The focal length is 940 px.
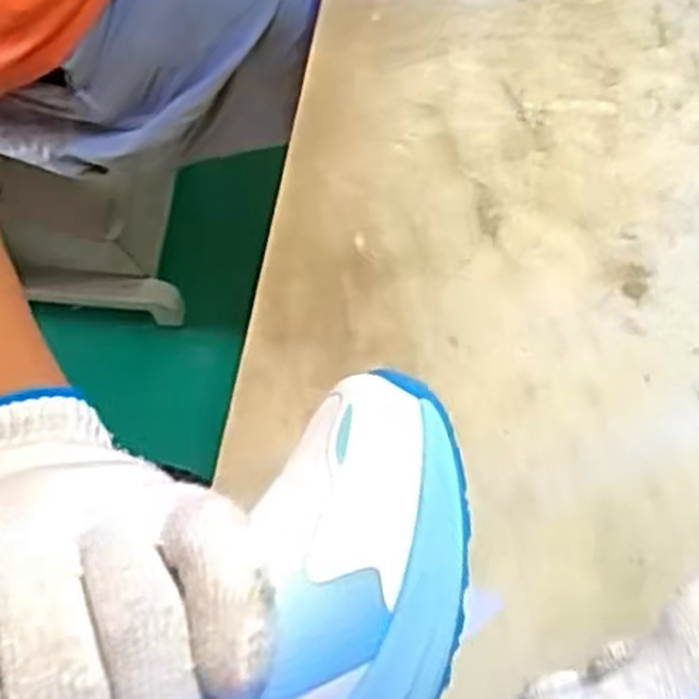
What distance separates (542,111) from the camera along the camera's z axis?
1.376 ft

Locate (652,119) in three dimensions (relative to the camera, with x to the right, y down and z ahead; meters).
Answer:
(0.138, -0.104, 0.414)

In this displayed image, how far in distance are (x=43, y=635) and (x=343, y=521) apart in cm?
8.0

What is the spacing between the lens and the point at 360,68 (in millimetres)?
436

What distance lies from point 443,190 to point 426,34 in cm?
8.3

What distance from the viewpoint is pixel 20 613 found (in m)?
0.238

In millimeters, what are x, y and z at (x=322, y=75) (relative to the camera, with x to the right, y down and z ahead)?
(-13, -129, 439)

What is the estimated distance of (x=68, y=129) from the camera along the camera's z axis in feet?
2.350

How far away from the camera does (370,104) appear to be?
42.7 cm

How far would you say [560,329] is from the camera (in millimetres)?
385

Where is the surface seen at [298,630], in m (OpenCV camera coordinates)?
(-0.013, 0.075, 0.259)

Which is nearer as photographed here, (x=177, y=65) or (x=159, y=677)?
(x=159, y=677)

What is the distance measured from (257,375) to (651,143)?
20.2cm

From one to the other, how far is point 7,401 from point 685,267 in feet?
0.882

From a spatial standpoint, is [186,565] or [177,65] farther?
[177,65]

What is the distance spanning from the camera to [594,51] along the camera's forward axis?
0.427m

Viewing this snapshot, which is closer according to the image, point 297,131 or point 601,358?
point 601,358

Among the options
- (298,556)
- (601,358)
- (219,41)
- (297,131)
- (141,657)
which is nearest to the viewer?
(141,657)

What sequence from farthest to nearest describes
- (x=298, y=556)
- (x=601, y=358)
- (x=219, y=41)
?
(x=219, y=41) → (x=601, y=358) → (x=298, y=556)

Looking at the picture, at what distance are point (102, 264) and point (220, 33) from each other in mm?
538

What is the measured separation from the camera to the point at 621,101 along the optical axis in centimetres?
41.8

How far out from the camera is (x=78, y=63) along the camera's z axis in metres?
0.633

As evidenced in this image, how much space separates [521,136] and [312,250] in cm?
10.8
